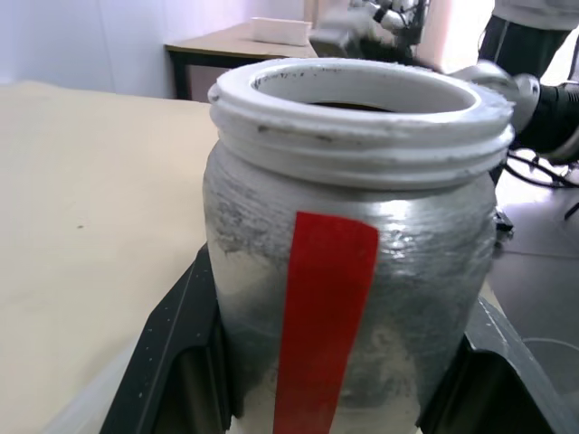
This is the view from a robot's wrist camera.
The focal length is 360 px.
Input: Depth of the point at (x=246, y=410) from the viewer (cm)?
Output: 6.6 centimetres.
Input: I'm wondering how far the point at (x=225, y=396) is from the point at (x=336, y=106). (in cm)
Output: 6.0 centimetres.
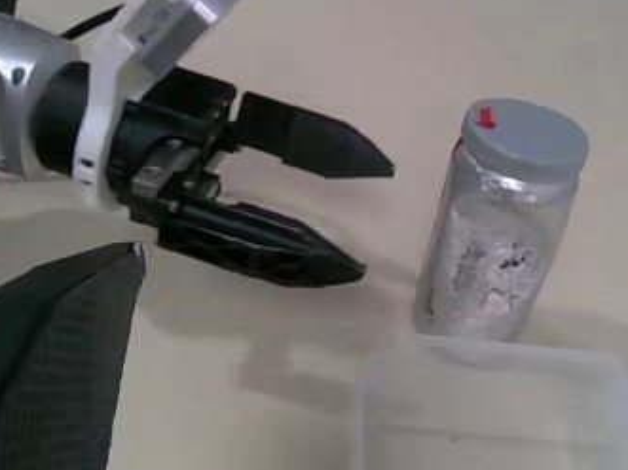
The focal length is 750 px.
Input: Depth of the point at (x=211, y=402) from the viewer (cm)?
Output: 32.2 centimetres.
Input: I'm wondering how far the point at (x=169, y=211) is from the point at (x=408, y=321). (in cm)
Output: 15.2 centimetres.
